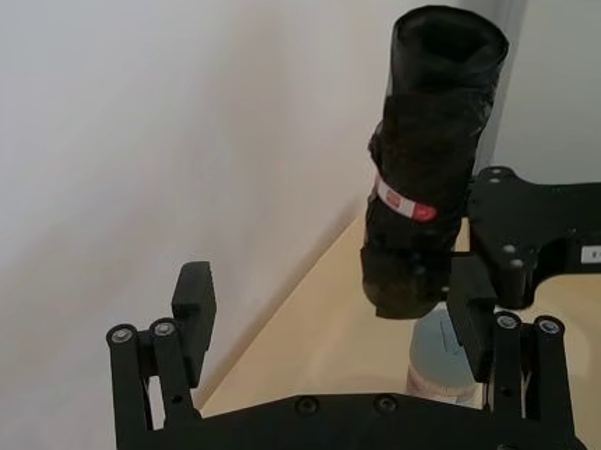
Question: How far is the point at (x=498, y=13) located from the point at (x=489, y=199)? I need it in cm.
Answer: 69.5cm

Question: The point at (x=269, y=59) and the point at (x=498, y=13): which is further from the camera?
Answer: The point at (x=498, y=13)

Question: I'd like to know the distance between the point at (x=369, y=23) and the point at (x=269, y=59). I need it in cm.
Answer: 14.6cm

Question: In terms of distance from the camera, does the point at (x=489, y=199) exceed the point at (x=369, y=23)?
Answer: No

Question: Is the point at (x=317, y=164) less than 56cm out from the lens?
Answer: Yes

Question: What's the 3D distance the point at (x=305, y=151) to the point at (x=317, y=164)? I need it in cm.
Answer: 2.8cm

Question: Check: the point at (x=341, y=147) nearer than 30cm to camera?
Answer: No

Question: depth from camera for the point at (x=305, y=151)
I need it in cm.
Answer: 36.8cm

